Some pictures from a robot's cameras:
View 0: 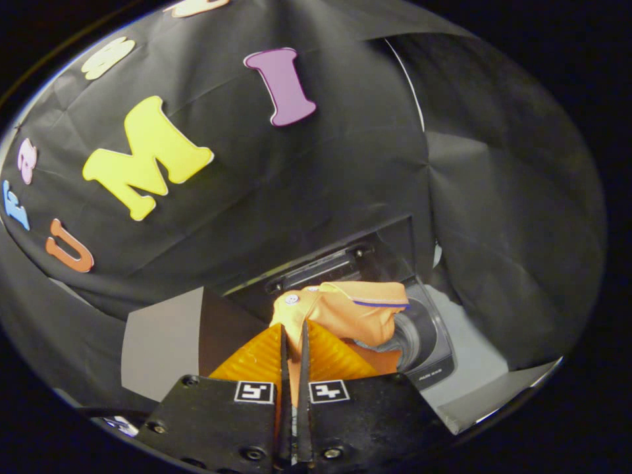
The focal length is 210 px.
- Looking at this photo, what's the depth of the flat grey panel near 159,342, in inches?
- 11.1 in
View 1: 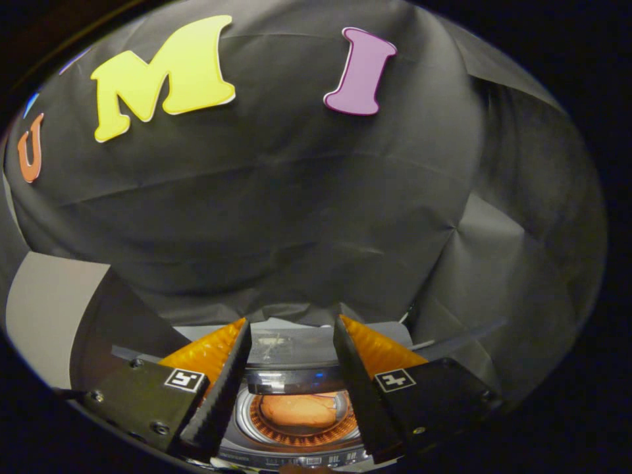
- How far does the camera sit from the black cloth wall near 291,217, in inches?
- 19.9 in
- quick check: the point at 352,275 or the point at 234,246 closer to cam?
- the point at 234,246
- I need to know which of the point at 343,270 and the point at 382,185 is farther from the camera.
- the point at 343,270
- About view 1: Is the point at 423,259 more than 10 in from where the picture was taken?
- yes
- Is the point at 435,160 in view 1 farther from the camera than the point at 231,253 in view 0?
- no
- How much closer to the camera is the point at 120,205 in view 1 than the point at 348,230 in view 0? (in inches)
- 18.4 in
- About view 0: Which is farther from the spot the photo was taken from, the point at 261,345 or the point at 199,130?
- the point at 199,130
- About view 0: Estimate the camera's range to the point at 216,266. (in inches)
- 30.1 in
